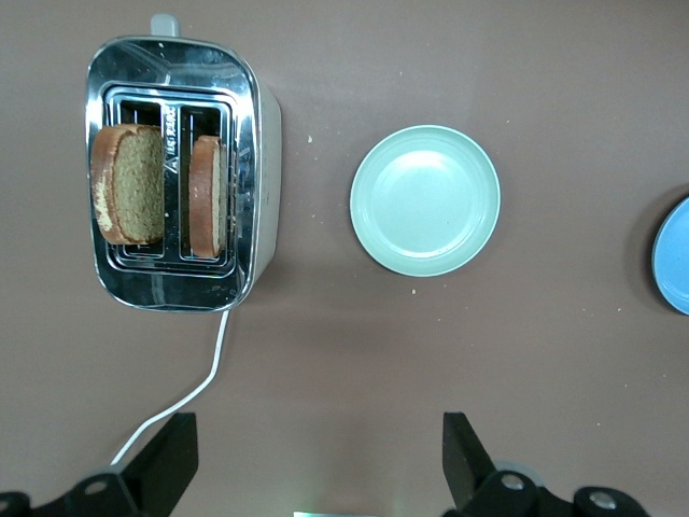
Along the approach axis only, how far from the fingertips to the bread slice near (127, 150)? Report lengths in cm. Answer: Around 19.2 centimeters forward.
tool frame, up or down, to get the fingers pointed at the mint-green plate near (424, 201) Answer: You'd move up.
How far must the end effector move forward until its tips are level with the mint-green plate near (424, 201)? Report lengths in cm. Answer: The mint-green plate near (424, 201) is 41.0 centimeters ahead.
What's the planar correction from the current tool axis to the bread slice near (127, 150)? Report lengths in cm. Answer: It's 17.3 centimeters to the left and 14.0 centimeters up in the gripper's frame.
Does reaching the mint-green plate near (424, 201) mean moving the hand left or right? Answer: Right, judging by the image.
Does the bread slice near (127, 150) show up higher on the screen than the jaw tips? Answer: Yes.
